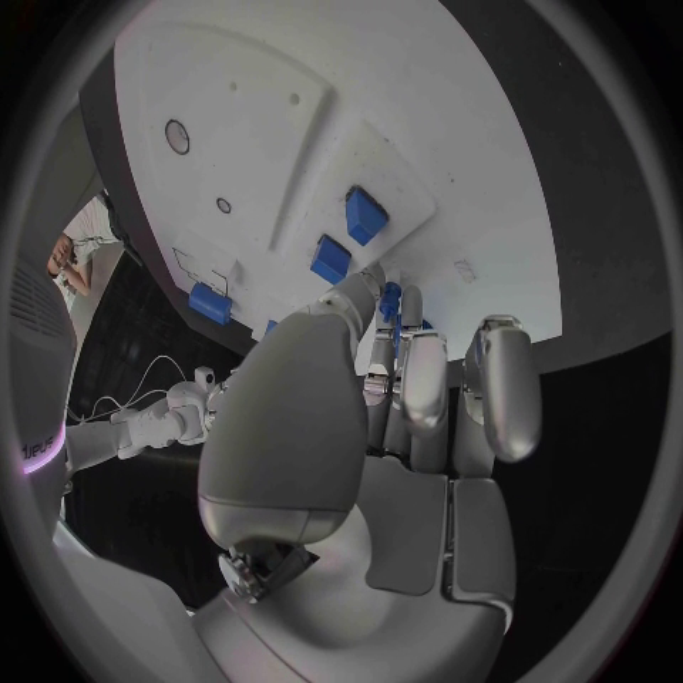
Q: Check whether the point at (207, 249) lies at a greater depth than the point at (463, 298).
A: Yes
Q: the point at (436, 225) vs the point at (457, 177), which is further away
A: The point at (436, 225)
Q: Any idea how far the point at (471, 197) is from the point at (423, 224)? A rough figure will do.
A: 3 centimeters
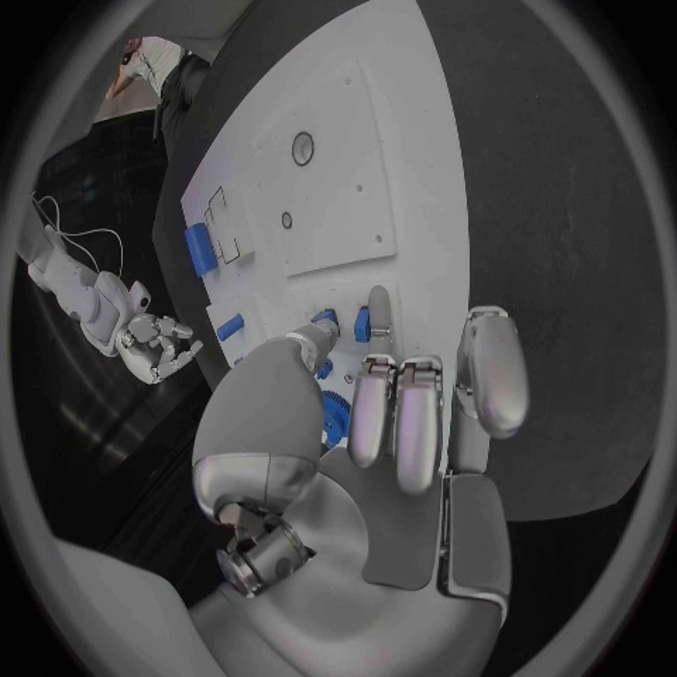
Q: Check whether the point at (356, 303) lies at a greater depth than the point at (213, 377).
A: No
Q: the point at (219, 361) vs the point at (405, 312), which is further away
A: The point at (219, 361)
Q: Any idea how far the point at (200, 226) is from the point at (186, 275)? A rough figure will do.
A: 18 centimeters
